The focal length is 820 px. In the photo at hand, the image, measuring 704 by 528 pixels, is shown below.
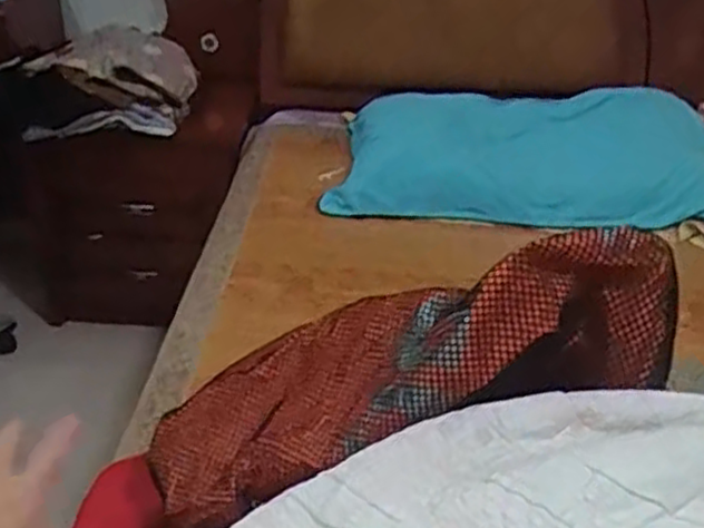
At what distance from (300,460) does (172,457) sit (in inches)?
5.87

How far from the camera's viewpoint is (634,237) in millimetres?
637

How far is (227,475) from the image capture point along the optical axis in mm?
698

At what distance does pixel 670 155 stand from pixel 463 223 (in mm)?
406

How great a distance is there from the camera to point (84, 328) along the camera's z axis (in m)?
1.76

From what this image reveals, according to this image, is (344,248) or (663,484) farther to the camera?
(344,248)

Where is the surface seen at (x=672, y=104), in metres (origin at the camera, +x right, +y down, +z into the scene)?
(0.639, -0.319, 1.666)

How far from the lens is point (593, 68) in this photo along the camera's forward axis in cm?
177.3

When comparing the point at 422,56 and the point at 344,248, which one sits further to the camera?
the point at 422,56

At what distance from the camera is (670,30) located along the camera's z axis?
1712 mm

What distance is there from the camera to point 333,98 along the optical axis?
5.850 ft

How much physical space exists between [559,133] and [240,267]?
2.282 ft

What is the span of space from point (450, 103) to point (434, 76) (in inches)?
6.10

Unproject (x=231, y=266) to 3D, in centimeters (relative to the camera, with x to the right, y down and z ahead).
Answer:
(-18.4, 0.4, 125.0)

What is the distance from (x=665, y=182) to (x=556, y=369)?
0.86 m

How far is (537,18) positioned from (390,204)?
0.61 m

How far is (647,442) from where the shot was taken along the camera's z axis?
1.777 feet

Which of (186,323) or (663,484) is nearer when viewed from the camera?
(663,484)

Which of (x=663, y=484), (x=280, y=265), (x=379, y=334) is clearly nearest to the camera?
(x=663, y=484)

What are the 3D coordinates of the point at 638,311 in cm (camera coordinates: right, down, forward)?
(22.0, 3.6, 64.0)

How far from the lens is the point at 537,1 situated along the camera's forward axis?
1.74m

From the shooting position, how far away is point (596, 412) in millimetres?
610

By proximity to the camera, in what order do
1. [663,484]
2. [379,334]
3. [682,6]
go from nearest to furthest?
[663,484]
[379,334]
[682,6]
